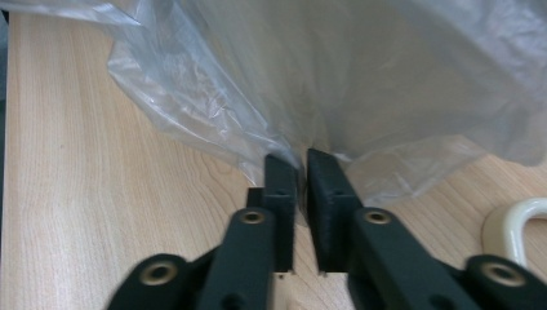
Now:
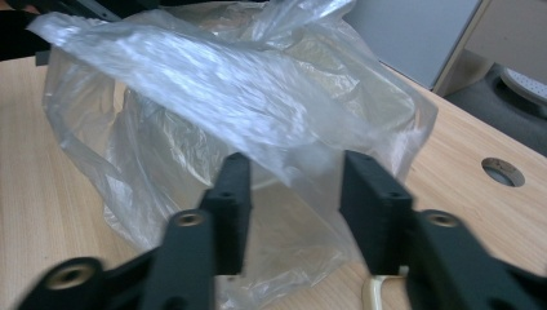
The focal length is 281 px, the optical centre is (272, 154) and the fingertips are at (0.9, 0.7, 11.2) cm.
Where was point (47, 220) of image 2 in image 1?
[65, 105]
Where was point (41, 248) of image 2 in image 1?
[58, 135]
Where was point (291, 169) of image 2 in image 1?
out of view
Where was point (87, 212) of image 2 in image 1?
[109, 99]
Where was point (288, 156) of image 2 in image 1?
out of view
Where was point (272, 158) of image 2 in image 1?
out of view
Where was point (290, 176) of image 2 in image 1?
out of view
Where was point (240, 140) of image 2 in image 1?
out of view
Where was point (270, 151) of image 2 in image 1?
out of view
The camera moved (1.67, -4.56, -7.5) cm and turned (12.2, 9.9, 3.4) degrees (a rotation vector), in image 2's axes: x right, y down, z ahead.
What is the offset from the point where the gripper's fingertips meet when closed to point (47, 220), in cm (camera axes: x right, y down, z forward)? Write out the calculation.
Match in image 1: (65, 105)
Lens distortion: small
Corrected for the turn = (65, 105) rotated by (-12.2, -9.9, -3.4) degrees = (-20, 178)
Disparity in x = -20 - 47 = -67 px
Pixels from centre = -20 - 272 = -292 px
Depth = (focal length * move right - pixels from centre * move ahead) / disparity = (281 * 1.67 - (-292) * (-7.5)) / (-67) = (469.27 - 2190) / (-67) = -1720.73 / (-67) = 25.7 cm
Right of the camera ~ -20.9 cm
Down from the camera ~ 6.1 cm
Offset = (right, down, depth) - fingertips = (-20.9, 6.1, 25.7) - (0.9, 0.7, 11.2) = (-21.8, 5.4, 14.5) cm
Between the fingers? no
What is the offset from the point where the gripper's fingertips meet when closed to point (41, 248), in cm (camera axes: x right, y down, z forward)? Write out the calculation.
Match in image 1: (58, 135)
Lens distortion: small
Corrected for the turn = (58, 135) rotated by (-12.2, -9.9, -3.4) degrees = (-35, 214)
Disparity in x = -35 - 41 = -76 px
Pixels from centre = -35 - 272 = -307 px
Depth = (focal length * move right - pixels from centre * move ahead) / disparity = (281 * 1.67 - (-307) * (-7.5)) / (-76) = (469.27 - 2302.5) / (-76) = -1833.23 / (-76) = 24.1 cm
Right of the camera ~ -20.0 cm
Down from the camera ~ 8.1 cm
Offset = (right, down, depth) - fingertips = (-20.0, 8.1, 24.1) - (0.9, 0.7, 11.2) = (-20.9, 7.4, 12.9) cm
Between the fingers? no
